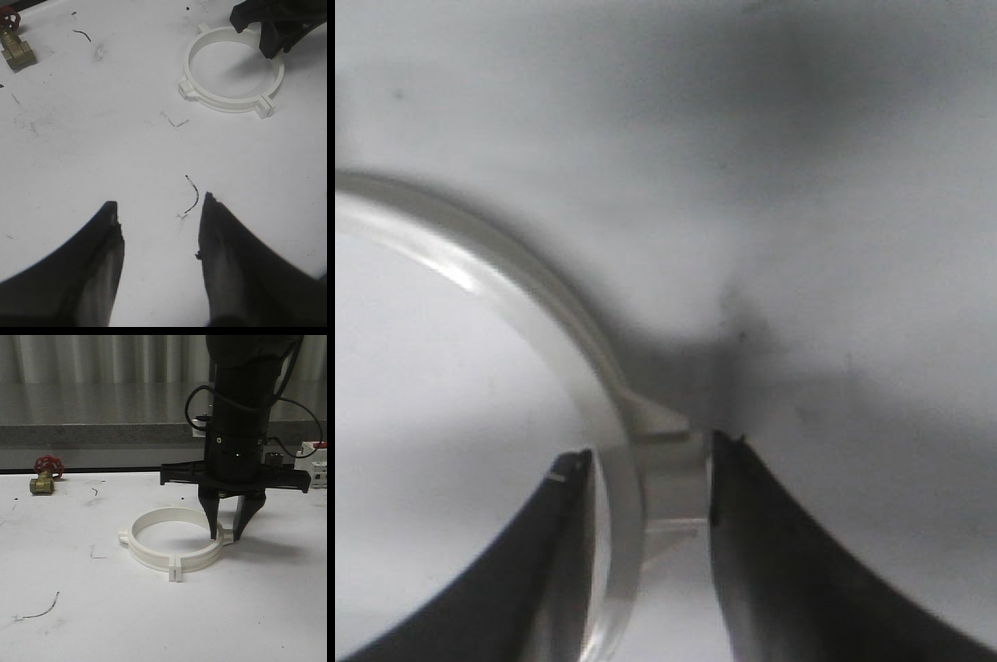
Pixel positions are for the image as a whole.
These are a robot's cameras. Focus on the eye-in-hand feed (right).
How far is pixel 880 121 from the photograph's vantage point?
12.4 centimetres

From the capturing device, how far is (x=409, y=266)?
0.130m

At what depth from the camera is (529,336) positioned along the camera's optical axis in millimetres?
122

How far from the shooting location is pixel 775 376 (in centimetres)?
13.7

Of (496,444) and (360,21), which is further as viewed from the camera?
(496,444)

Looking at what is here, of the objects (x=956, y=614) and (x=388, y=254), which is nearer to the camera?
(x=388, y=254)

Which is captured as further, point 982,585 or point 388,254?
point 982,585

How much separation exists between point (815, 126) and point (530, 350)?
6.9 centimetres

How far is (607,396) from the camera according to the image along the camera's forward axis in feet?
0.407

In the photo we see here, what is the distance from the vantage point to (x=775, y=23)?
119 millimetres

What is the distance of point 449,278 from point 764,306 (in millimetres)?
59

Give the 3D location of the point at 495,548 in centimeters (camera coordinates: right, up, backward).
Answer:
(-2.1, -2.6, -8.3)

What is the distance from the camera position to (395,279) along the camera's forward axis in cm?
13.1

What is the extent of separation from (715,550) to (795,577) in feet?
0.134

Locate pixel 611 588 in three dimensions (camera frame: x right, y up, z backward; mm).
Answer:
(-11, -51, -136)

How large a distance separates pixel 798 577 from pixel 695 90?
3.34 inches

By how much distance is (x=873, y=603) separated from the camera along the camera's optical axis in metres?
0.070

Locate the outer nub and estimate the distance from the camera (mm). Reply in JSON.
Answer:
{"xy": [669, 426], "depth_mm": 131}
